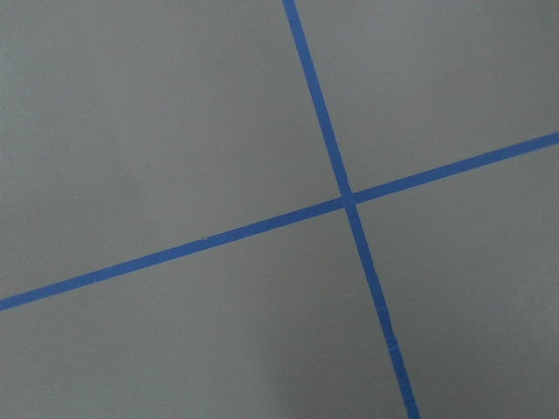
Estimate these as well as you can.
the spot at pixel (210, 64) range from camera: 38.5 centimetres
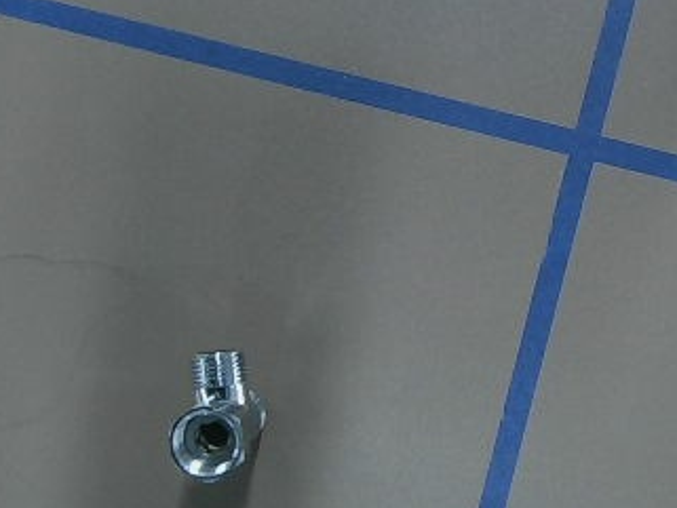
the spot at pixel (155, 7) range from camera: 38.2 centimetres
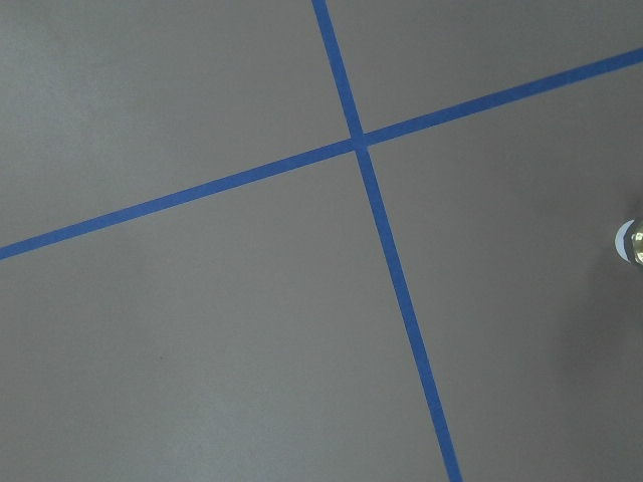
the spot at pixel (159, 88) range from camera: 38.9 centimetres
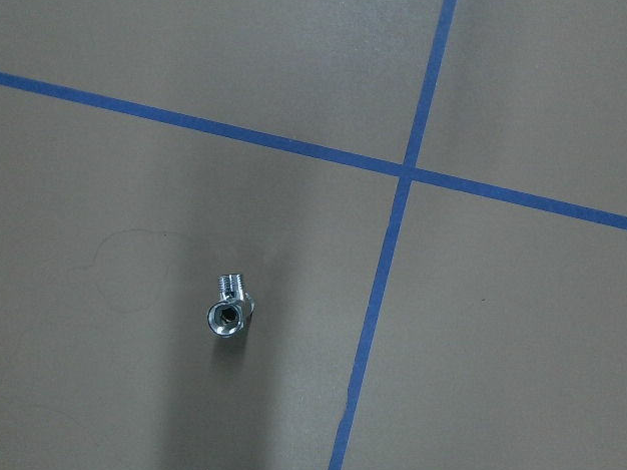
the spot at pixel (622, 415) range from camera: 36.5 centimetres
